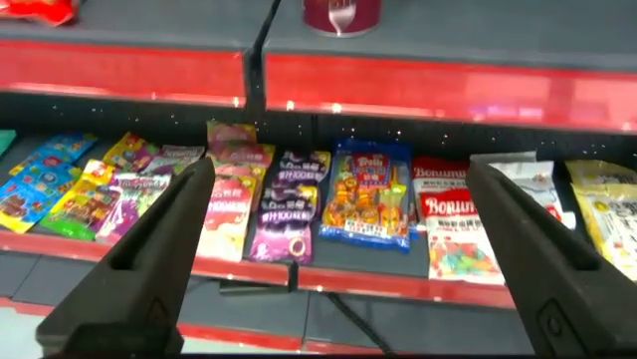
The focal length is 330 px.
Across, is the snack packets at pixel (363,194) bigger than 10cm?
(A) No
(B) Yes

B

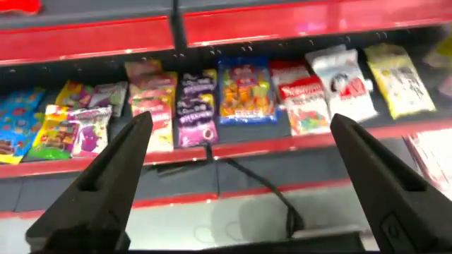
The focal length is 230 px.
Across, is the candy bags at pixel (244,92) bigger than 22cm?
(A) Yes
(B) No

B

